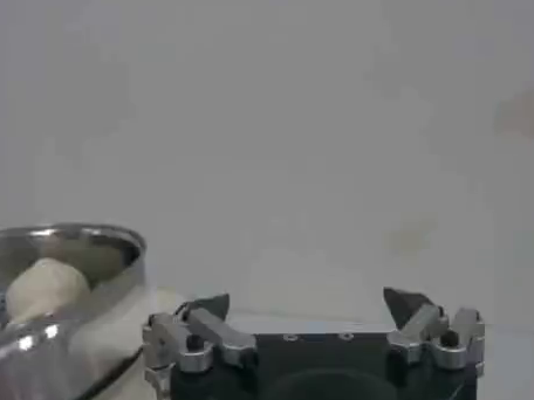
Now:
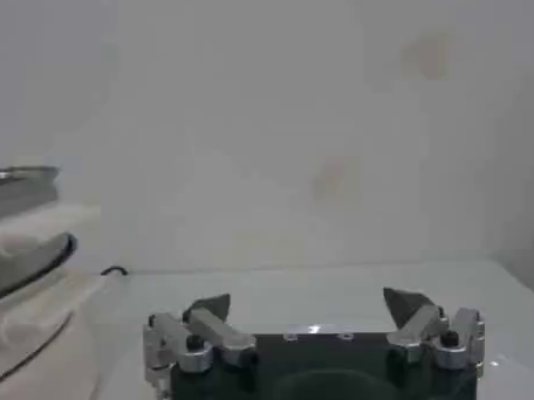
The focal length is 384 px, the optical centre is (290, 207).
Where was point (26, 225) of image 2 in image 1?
[117, 331]
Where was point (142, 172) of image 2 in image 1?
[217, 214]
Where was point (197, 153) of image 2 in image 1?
[272, 201]
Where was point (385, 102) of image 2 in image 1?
[477, 163]
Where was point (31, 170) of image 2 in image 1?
[119, 231]
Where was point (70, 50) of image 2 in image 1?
[159, 96]
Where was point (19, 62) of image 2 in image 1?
[113, 105]
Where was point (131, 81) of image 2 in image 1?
[214, 127]
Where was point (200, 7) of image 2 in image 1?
[286, 59]
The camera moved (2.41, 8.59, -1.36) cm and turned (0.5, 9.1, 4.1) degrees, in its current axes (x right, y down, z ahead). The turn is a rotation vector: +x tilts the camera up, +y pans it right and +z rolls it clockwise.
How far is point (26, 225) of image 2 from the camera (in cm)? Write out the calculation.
Same point in image 1: (117, 331)
Lens distortion: small
With the camera's turn undone = (117, 331) rotated by (-0.5, -9.1, -4.1) degrees = (47, 362)
Disparity in y = 362 - 225 = 137 px
Pixels from centre = 362 - 207 = 155 px
Depth = (focal length × move down - pixels from centre × move ahead) / disparity = (384 × 8.59 - 155 × (-1.36)) / 137 = (3298.56 - (-210.8)) / 137 = 3509.36 / 137 = 25.6 cm
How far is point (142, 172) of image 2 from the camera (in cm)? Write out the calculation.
Same point in image 1: (217, 214)
Lens distortion: small
With the camera's turn undone = (217, 214) rotated by (-0.5, -9.1, -4.1) degrees = (152, 225)
Disparity in y = 225 - 172 = 53 px
Pixels from centre = 225 - 207 = 18 px
Depth = (focal length × move down - pixels from centre × move ahead) / disparity = (384 × 8.59 - 18 × (-1.36)) / 53 = (3298.56 - (-24.48)) / 53 = 3323.04 / 53 = 62.7 cm
